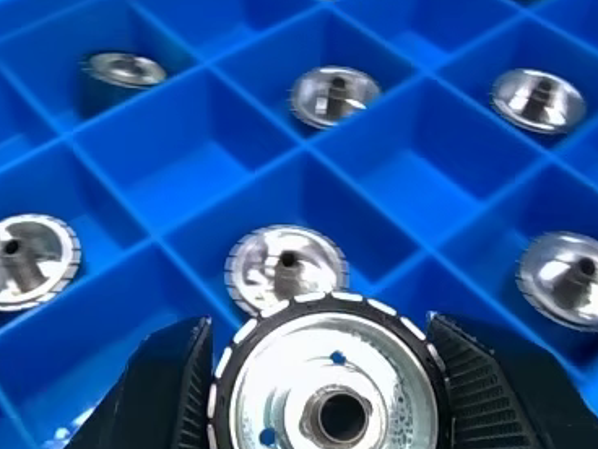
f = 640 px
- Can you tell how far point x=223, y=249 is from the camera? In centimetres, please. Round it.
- Depth: 20 cm.
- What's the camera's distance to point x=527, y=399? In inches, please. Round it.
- About 3 in from the camera.
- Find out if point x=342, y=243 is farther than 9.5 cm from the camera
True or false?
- True
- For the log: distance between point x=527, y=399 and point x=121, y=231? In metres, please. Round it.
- Straight line: 0.15 m.
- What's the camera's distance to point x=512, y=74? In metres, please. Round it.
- 0.24 m, roughly.
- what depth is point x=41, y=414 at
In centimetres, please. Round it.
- The depth is 17 cm.
